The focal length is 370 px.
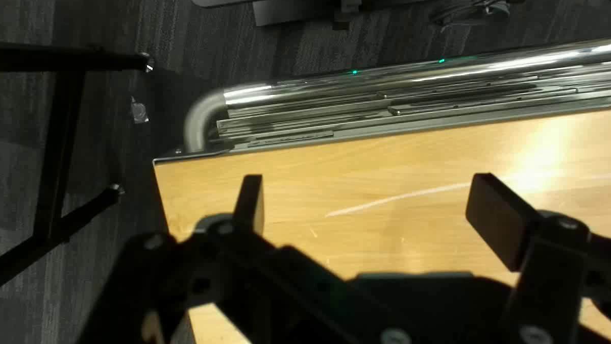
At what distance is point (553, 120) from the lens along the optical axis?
347 millimetres

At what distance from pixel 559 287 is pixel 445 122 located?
29.5 cm

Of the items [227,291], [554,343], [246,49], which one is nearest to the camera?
[554,343]

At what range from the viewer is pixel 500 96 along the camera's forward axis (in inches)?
14.83

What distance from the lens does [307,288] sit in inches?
3.22

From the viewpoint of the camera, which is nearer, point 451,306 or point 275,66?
point 451,306

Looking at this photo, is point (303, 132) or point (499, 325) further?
point (303, 132)

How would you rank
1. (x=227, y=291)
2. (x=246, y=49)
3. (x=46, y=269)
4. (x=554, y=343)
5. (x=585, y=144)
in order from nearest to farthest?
(x=554, y=343) → (x=227, y=291) → (x=585, y=144) → (x=246, y=49) → (x=46, y=269)

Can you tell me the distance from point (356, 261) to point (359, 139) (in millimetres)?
125

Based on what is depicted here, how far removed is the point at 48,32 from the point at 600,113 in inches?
57.41

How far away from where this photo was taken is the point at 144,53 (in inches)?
47.97

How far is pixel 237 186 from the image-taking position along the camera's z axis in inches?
14.83

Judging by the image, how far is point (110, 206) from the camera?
1.360m

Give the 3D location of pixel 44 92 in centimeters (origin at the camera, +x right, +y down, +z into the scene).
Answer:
(-86.3, -26.2, 124.4)

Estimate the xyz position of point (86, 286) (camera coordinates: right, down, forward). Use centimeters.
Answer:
(-86.6, 45.1, 148.0)

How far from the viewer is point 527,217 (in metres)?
0.125

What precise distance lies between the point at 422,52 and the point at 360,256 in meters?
0.953

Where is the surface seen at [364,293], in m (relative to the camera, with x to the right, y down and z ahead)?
(0.012, 0.025, 0.078)

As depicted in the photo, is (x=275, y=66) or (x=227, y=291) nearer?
(x=227, y=291)

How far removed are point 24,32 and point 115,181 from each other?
1.809 feet

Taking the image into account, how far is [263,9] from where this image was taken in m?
1.102

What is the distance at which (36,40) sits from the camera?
122.5cm

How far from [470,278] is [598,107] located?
1.126ft
